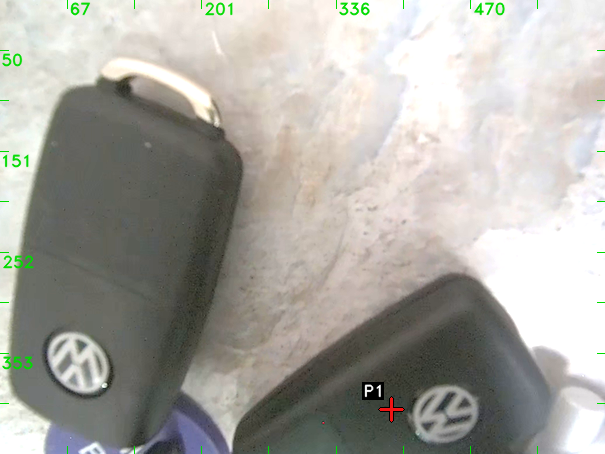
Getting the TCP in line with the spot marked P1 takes 0.4 inches to the right and 1.1 inches up.
